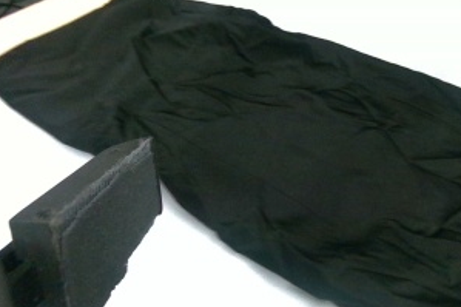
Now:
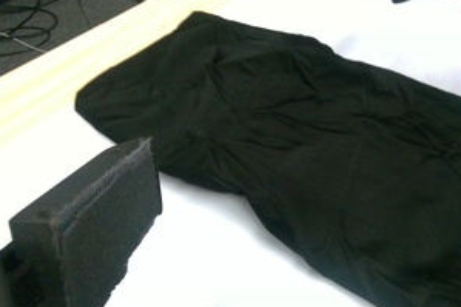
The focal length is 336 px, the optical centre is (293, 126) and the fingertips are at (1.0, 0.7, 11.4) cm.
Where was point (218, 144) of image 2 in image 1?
[129, 115]
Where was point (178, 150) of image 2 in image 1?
[88, 122]
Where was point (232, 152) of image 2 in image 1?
[144, 123]
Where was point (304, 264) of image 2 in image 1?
[217, 239]
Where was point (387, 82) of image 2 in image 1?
[327, 53]
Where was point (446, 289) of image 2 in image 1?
[365, 262]
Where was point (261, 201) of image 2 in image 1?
[171, 172]
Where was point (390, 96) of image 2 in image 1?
[330, 68]
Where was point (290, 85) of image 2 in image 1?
[222, 57]
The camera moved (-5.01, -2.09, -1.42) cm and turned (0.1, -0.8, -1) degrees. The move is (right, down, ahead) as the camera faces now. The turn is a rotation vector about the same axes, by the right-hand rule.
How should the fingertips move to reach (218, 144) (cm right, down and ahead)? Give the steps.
Match in image 1: (129, 115)
Lens distortion: small
Corrected for the turn = (129, 115) rotated by (-0.1, 0.8, 1) degrees = (135, 113)
Shift in x = 135 − 218 = -83 px
Pixels from centre = 135 − 293 = -158 px
Depth = (focal length × move right − pixels from centre × move ahead) ÷ shift = (336 × (-5.01) − (-158) × (-1.42)) ÷ (-83) = (-1683.36 − 224.36) ÷ (-83) = -1907.72 ÷ (-83) = 23.0 cm
Right of the camera = (x − centre x) × depth ÷ focal length = (218 − 293) × 23.0 ÷ 336 = -5.1 cm
Down from the camera = (y − centre y) × depth ÷ focal length = (144 − 126) × 23.0 ÷ 336 = 1.2 cm
Offset = (right, down, depth) − fingertips = (-5.1, 1.2, 23.0) − (1.0, 0.7, 11.4) = (-6.1, 0.5, 11.6) cm
Would closing now pinch that exact spot? no
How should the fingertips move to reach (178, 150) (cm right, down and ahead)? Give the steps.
Match in image 1: (88, 122)
Lens distortion: small
Corrected for the turn = (88, 122) rotated by (-0.1, 0.8, 1) degrees = (94, 119)
Shift in x = 94 − 178 = -84 px
Pixels from centre = 94 − 293 = -199 px
Depth = (focal length × move right − pixels from centre × move ahead) ÷ shift = (336 × (-5.01) − (-199) × (-1.42)) ÷ (-84) = (-1683.36 − 282.58) ÷ (-84) = -1965.94 ÷ (-84) = 23.4 cm
Right of the camera = (x − centre x) × depth ÷ focal length = (178 − 293) × 23.4 ÷ 336 = -8.0 cm
Down from the camera = (y − centre y) × depth ÷ focal length = (150 − 126) × 23.4 ÷ 336 = 1.7 cm
Offset = (right, down, depth) − fingertips = (-8.0, 1.7, 23.4) − (1.0, 0.7, 11.4) = (-9.0, 1.0, 12.0) cm
Would closing now pinch that exact spot? no
